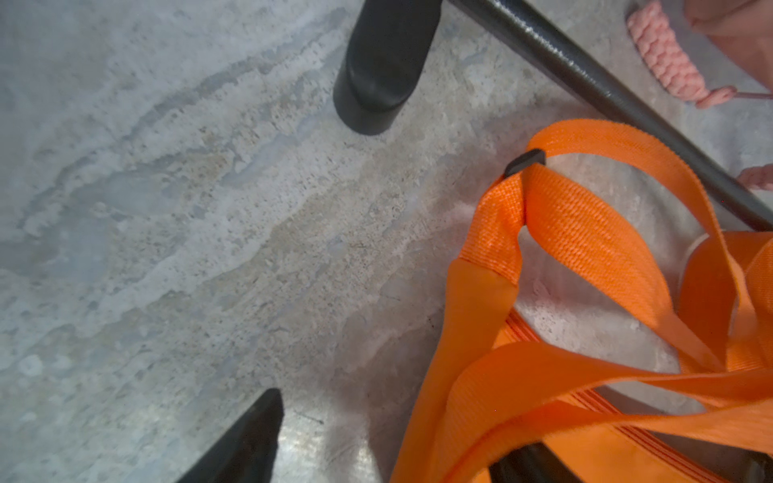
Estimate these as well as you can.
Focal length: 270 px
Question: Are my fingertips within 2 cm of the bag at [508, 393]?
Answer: no

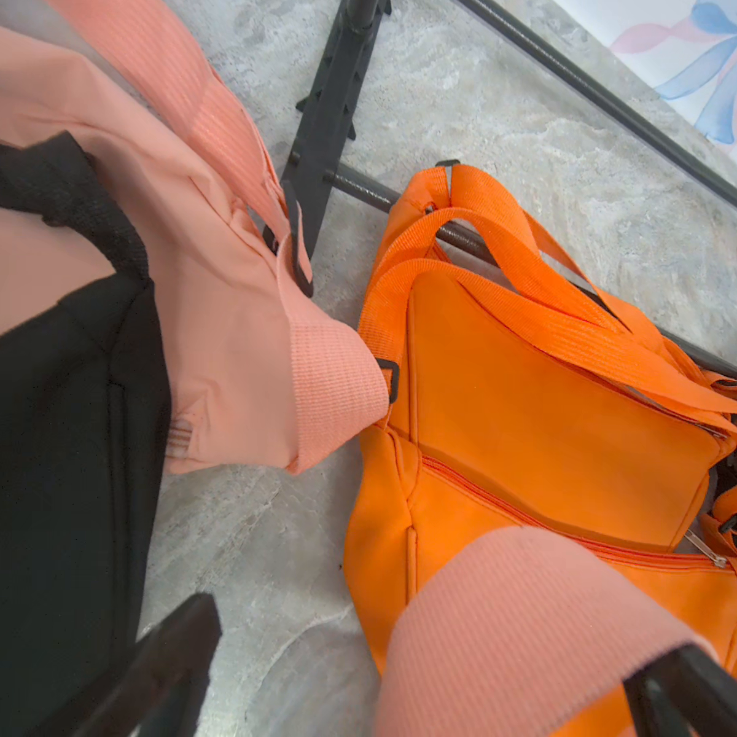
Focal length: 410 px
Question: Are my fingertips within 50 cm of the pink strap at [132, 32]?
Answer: yes

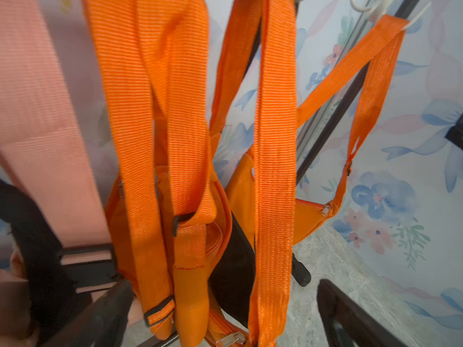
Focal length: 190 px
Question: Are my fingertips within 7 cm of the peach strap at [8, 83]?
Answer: no

